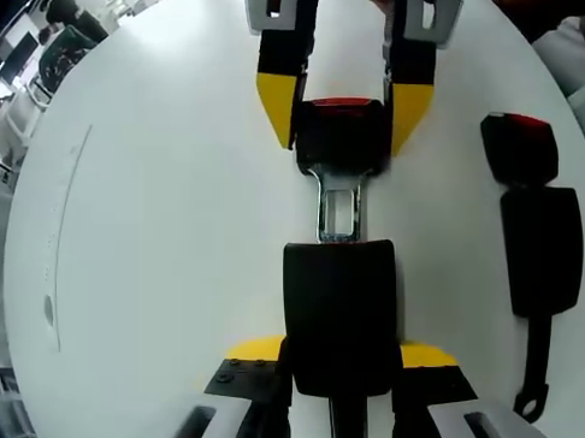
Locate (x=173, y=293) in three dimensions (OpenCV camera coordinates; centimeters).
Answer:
(-8.2, 4.9, 15.4)

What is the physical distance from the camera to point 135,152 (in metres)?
0.199

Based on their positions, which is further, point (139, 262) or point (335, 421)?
point (139, 262)

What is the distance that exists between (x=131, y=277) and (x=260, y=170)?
0.131 metres

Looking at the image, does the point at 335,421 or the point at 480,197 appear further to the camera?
the point at 480,197

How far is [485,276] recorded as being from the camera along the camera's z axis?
113 millimetres

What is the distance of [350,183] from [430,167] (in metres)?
0.053

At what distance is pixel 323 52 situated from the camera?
0.594 feet

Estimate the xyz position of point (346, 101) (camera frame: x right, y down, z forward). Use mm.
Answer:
(28, -65, 128)

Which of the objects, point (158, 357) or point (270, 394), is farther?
point (158, 357)

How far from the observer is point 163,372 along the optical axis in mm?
143

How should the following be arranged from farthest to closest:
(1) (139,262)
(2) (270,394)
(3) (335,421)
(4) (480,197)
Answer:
1. (1) (139,262)
2. (4) (480,197)
3. (3) (335,421)
4. (2) (270,394)

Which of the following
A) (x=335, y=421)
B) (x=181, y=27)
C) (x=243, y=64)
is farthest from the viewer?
(x=181, y=27)

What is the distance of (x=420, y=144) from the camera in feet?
0.465

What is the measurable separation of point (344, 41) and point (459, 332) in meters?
0.239

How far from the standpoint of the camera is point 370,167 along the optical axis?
0.425 feet

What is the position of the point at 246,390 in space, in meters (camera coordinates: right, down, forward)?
(-0.016, 0.051, 0.063)

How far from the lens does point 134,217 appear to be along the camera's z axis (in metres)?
0.179

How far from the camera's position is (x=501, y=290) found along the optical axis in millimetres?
108

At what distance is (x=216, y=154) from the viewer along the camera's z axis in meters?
0.173

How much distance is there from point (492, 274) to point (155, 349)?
230mm

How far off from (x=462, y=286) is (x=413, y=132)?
102 millimetres

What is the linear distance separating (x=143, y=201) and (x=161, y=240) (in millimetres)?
41
